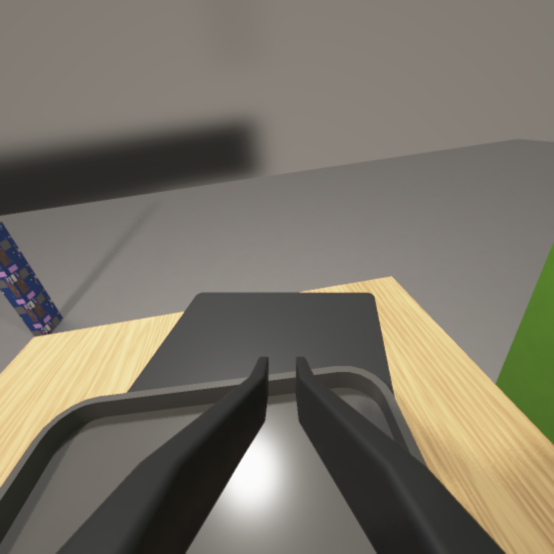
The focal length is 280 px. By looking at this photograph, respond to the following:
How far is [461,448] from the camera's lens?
208 mm

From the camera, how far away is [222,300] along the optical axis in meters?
0.412

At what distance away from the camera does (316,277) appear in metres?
1.674

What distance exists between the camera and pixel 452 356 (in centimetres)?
27.9

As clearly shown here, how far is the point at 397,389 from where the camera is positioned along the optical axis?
0.839ft

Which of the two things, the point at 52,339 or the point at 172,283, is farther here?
the point at 172,283

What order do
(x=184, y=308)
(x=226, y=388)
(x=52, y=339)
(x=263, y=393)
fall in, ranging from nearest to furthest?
(x=263, y=393) → (x=226, y=388) → (x=52, y=339) → (x=184, y=308)

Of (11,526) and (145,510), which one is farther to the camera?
(11,526)

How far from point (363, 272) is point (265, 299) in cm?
136.3

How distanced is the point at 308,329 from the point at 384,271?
4.701 ft

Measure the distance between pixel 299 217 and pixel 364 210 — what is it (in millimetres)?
590

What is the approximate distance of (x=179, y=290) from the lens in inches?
68.17

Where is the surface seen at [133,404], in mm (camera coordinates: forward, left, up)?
(256, 129, -114)

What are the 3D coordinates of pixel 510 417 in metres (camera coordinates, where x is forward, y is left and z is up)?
(0.223, -0.183, -0.110)

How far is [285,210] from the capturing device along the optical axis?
9.305 ft

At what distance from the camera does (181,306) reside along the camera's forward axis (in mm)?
1581

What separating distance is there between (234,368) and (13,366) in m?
0.277
